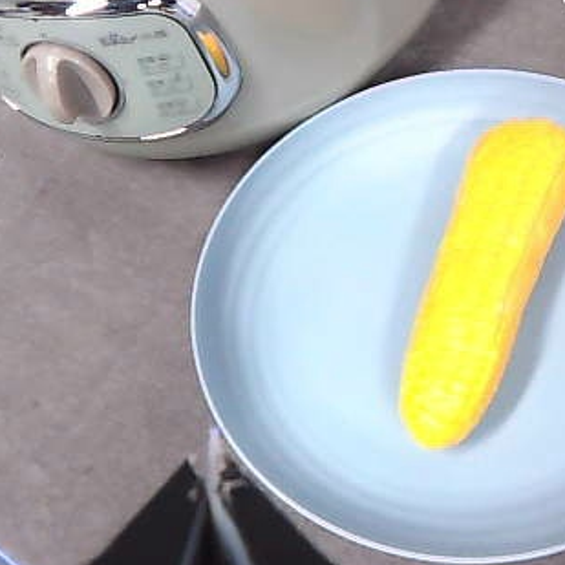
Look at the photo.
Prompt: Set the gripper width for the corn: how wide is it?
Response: 34 millimetres.

